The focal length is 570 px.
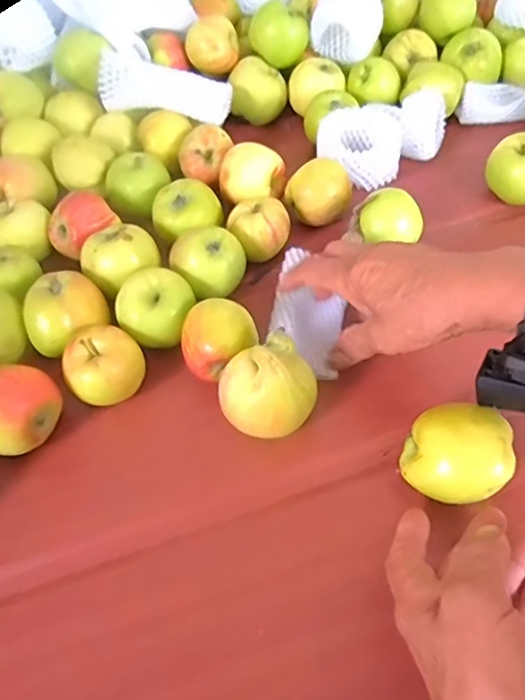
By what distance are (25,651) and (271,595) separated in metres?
0.151

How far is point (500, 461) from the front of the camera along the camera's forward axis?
33.4 cm

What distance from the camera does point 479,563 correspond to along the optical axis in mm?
246

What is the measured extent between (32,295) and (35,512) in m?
0.160

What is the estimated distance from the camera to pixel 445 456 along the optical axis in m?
0.338

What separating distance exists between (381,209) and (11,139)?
374 millimetres

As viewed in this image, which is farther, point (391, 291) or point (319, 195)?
point (319, 195)

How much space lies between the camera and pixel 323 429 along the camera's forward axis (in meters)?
0.416

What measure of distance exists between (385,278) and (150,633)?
26.6cm

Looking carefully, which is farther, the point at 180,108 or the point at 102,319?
the point at 180,108

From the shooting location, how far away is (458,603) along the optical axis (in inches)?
9.13

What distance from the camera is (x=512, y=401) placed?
33.8cm

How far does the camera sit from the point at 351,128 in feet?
1.808

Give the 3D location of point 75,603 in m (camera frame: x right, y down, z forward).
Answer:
(-0.119, 0.161, 0.363)

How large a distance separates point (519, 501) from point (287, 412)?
0.156 metres

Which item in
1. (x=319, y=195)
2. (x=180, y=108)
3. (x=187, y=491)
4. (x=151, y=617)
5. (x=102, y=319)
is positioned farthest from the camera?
(x=180, y=108)

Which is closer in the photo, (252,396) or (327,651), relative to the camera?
(327,651)

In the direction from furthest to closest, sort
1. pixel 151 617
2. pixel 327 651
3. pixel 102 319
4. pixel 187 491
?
1. pixel 102 319
2. pixel 187 491
3. pixel 151 617
4. pixel 327 651

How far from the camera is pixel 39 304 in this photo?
435 mm

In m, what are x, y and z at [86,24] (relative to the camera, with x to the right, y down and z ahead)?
(-0.179, -0.332, 0.596)

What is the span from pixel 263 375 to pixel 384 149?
306mm

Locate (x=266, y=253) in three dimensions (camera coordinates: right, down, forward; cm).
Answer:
(0.4, -8.2, 48.3)

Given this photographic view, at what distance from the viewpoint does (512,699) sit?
20.5 cm
